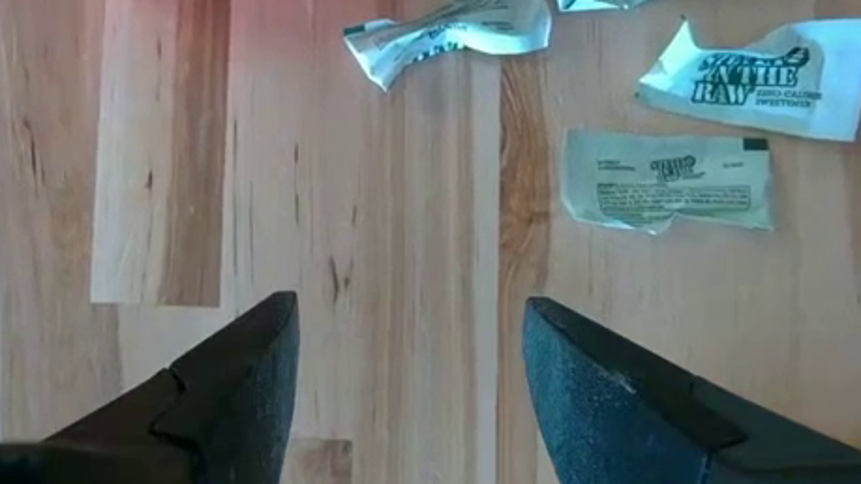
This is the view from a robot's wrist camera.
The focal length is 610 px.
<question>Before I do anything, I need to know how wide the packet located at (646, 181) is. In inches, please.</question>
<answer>Around 1.1 inches</answer>
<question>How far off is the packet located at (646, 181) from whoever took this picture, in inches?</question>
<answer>Around 7.2 inches</answer>
